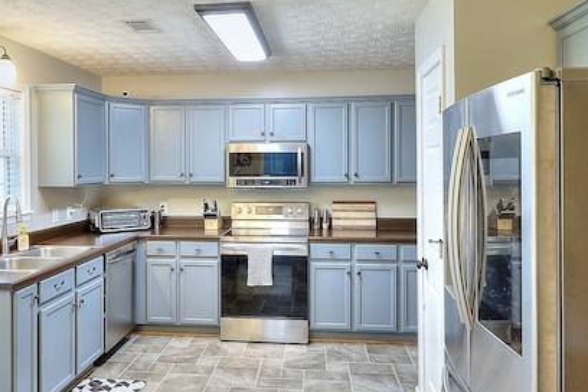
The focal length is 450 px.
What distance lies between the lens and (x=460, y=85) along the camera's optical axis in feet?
7.19

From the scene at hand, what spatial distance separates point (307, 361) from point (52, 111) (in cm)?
288

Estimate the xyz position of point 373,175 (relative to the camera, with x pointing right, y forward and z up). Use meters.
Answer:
(0.74, 4.30, 0.20)

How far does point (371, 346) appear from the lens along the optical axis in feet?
13.0

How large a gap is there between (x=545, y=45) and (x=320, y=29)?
144 centimetres

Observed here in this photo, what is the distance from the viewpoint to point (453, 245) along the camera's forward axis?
1.62m

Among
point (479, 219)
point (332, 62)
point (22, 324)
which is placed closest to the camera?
point (479, 219)

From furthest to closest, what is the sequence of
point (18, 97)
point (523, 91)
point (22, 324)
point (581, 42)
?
point (18, 97), point (22, 324), point (581, 42), point (523, 91)

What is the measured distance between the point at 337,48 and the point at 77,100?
2179mm

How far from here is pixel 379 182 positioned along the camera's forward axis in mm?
4318

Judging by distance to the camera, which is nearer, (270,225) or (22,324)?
(22,324)

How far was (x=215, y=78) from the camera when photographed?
458cm

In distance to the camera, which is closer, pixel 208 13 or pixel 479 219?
pixel 479 219

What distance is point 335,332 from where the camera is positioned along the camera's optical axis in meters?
4.03

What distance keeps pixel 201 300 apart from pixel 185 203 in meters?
1.13

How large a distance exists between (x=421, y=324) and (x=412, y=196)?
178 cm

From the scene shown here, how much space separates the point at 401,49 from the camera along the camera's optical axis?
3742 millimetres

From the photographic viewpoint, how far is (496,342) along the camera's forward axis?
145cm

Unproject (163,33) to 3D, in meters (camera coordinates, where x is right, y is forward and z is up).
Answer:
(-0.95, 3.16, 1.18)

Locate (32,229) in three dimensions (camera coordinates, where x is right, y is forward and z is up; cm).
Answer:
(-208, 344, -27)

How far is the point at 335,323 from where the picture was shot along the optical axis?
3.99 metres

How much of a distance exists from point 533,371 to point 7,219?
3.29 m

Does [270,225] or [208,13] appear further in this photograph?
[270,225]
